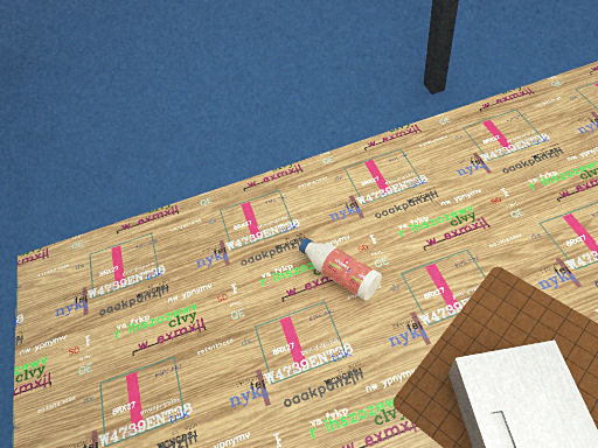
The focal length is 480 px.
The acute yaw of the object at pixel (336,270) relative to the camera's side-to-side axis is 39 deg.
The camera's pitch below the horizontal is 54 deg.
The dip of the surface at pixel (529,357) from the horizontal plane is 0 deg.
